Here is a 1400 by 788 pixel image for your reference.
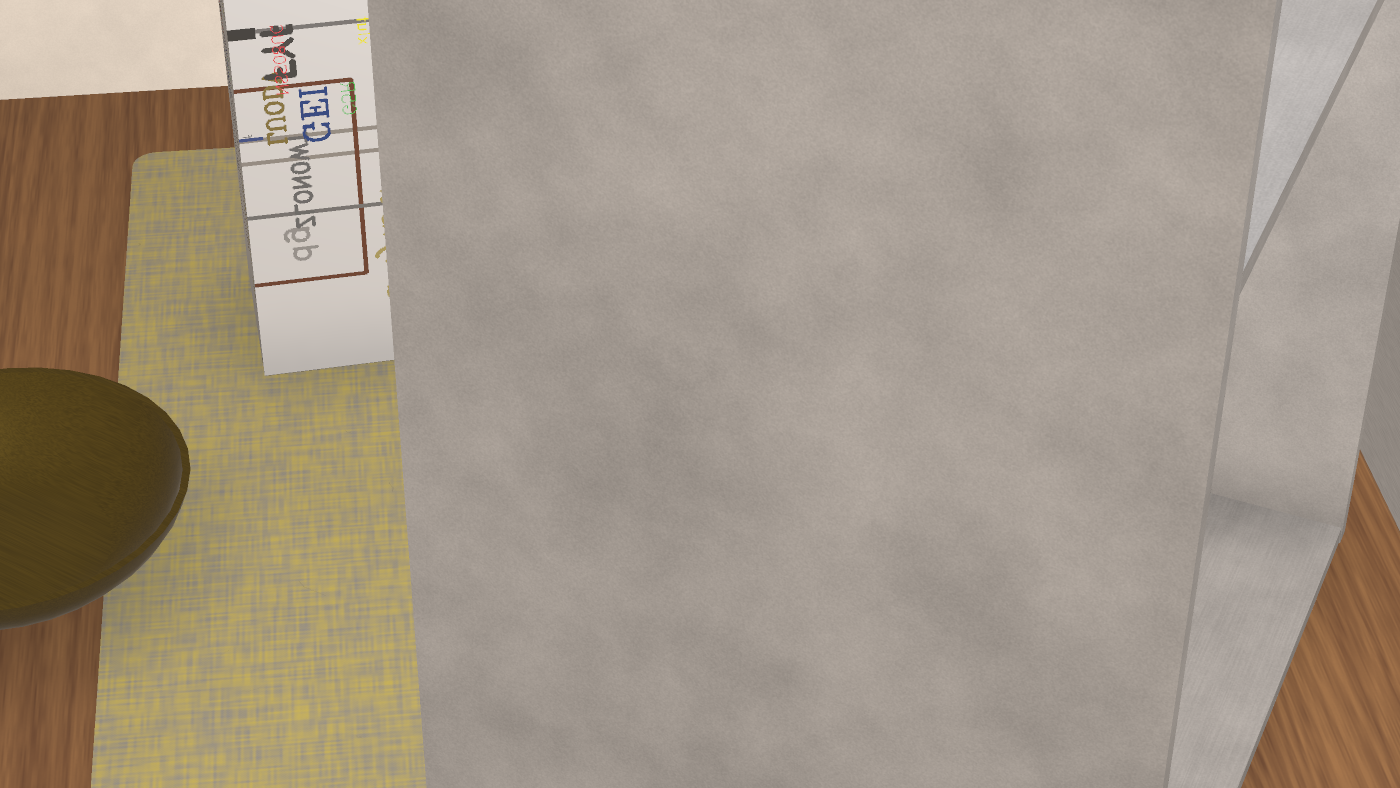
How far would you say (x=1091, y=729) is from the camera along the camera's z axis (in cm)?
81.7

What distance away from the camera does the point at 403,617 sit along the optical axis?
3.539ft

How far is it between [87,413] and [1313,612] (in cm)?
47.8

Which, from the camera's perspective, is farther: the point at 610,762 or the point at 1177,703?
the point at 610,762

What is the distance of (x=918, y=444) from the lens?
78.3 cm

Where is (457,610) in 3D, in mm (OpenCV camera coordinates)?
(-75, 67, 897)

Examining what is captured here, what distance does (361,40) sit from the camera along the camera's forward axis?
3.635ft

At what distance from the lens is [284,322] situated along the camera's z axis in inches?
46.44

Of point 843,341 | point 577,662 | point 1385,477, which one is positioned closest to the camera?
point 843,341

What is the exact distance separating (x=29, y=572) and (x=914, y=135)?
0.49 meters

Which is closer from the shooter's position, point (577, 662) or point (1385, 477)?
point (577, 662)

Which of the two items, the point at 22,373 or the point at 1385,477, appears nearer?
the point at 22,373

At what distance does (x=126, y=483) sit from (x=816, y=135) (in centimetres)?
47.0

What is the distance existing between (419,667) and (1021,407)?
24.9cm

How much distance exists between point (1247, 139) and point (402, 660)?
47.0 cm

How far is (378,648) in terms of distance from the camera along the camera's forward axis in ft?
3.50

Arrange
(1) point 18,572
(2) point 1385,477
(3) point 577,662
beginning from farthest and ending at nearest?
(2) point 1385,477, (1) point 18,572, (3) point 577,662

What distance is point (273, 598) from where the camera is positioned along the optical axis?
1087mm

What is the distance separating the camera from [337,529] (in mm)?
1118

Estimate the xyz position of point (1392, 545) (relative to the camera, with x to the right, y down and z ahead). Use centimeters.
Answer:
(26.6, 5.8, 111.7)

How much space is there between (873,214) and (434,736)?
280 mm

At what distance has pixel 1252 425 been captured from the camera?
3.607ft

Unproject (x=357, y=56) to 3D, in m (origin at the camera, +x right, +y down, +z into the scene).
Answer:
(-0.131, -0.129, 1.112)
